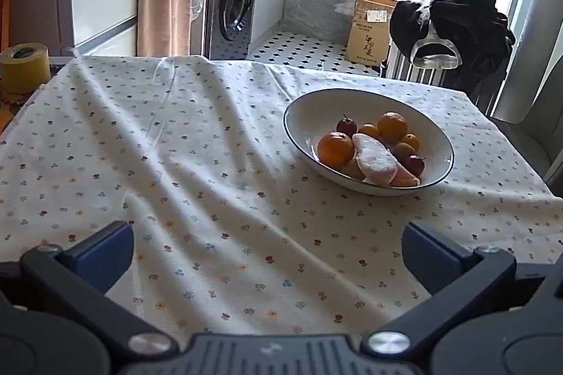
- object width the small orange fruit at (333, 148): 4.0 centimeters
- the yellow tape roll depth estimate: 50.4 centimeters
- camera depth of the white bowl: 51.2 centimeters
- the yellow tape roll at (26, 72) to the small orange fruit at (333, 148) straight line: 43.4 centimeters
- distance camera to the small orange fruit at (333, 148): 43.5 centimeters
